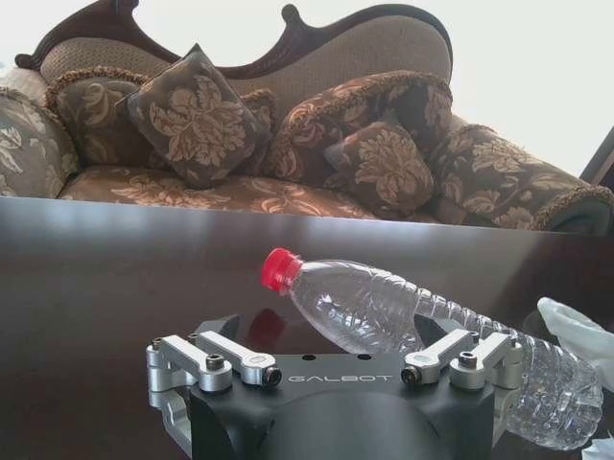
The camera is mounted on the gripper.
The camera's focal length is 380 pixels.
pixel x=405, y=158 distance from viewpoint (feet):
4.5
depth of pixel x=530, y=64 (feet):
6.0
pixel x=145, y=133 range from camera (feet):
3.7
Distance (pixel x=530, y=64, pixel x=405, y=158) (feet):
3.4
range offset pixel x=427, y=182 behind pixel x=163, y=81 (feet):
0.8
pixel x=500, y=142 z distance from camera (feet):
4.6
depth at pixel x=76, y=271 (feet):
0.9
